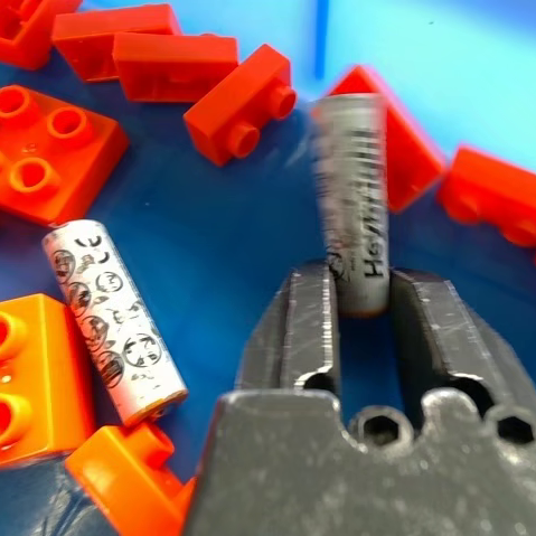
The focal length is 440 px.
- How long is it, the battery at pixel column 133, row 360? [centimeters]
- 4.8 centimeters
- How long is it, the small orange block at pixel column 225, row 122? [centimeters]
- 3.2 centimeters
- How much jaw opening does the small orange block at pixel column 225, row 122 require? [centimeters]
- 1.6 centimeters
